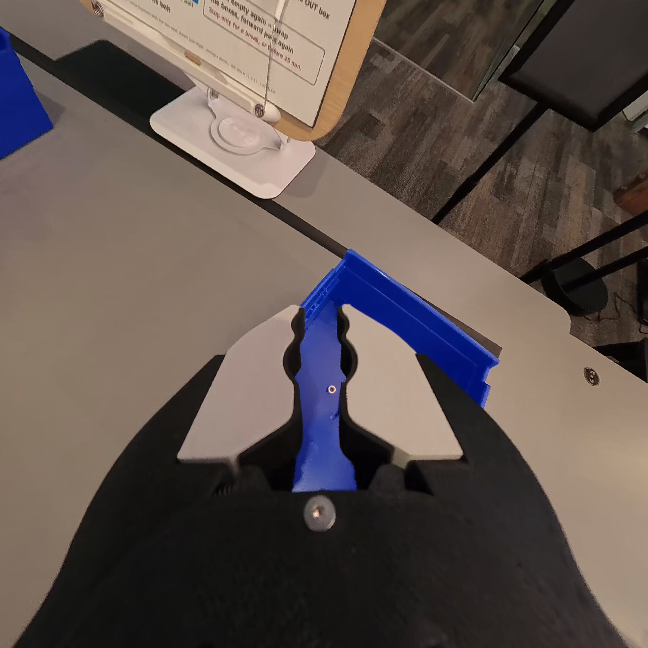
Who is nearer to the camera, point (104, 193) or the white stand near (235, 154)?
point (104, 193)
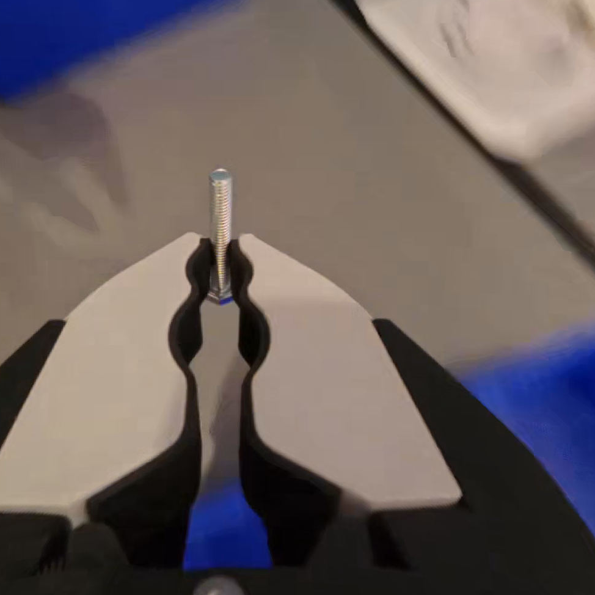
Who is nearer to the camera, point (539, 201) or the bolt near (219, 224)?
the bolt near (219, 224)
